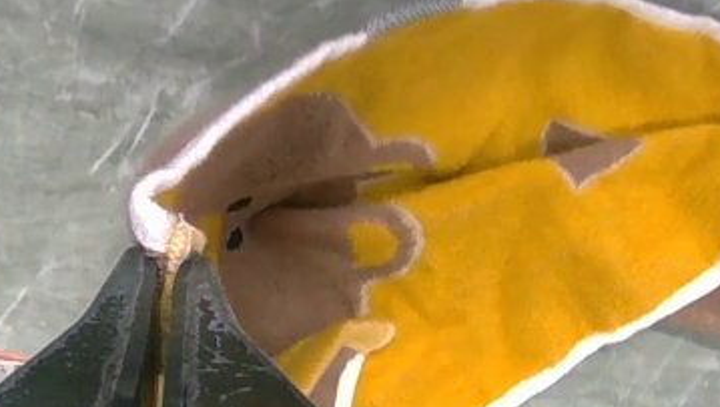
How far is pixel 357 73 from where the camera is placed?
0.323 m

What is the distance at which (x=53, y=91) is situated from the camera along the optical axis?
1.008ft

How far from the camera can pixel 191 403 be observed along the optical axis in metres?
0.081

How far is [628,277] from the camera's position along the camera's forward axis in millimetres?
337

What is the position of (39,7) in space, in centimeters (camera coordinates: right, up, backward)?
(-11.9, 7.3, -30.4)

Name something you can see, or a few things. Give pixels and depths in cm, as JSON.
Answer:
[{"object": "cloth", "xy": [566, 197], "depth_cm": 33.2}]

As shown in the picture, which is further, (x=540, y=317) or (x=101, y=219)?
(x=540, y=317)

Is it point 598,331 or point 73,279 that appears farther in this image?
point 598,331

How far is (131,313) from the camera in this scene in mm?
105

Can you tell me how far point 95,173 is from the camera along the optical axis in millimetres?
312

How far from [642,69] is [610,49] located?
14mm

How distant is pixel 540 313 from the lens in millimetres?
343

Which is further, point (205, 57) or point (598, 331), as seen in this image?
point (598, 331)

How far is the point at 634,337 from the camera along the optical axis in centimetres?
36.3

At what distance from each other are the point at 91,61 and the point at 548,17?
172 mm

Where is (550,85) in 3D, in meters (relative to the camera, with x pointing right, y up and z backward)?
(0.069, 0.044, -0.336)

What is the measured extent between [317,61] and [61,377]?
24.8cm

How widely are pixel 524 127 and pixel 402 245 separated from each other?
64mm
